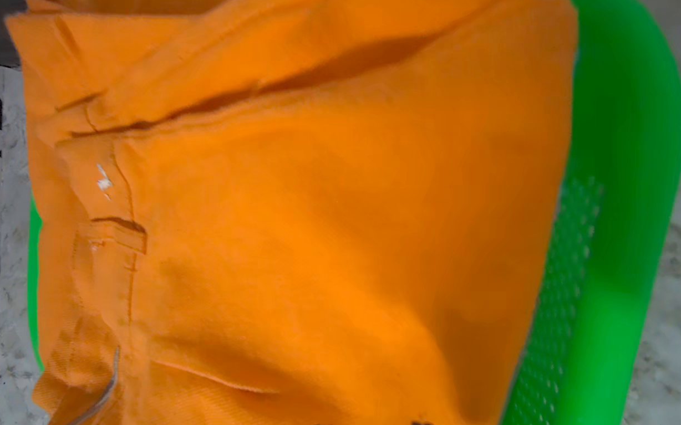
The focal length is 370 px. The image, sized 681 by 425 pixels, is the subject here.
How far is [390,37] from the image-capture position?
115 millimetres

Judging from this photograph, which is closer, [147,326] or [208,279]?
[208,279]

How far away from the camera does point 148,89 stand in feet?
0.546

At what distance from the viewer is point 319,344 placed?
5.42 inches

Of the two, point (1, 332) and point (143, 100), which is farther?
point (1, 332)

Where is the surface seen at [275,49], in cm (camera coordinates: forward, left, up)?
(13.1, 2.1, 5.1)

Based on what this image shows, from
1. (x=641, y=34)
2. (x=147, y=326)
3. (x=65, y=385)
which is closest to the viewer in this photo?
(x=641, y=34)

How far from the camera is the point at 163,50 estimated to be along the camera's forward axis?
0.157 meters

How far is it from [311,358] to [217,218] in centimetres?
6.3

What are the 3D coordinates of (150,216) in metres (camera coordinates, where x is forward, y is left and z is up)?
(0.182, 0.087, -0.002)

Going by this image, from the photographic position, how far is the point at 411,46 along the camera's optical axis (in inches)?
4.45

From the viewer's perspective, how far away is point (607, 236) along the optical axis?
0.116 metres

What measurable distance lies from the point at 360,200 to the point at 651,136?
0.303 ft

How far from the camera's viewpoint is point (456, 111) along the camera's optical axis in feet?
0.354

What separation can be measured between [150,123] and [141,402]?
0.122m

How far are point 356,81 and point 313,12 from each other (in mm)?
26

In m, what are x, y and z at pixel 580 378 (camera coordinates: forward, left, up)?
(0.118, -0.083, -0.053)

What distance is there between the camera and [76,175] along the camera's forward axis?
0.652 feet

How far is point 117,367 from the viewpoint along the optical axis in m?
0.215

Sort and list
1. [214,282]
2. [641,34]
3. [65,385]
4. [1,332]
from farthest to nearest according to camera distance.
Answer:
[1,332] → [65,385] → [214,282] → [641,34]

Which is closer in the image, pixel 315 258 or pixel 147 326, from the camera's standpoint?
pixel 315 258

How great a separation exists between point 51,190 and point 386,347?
0.224m
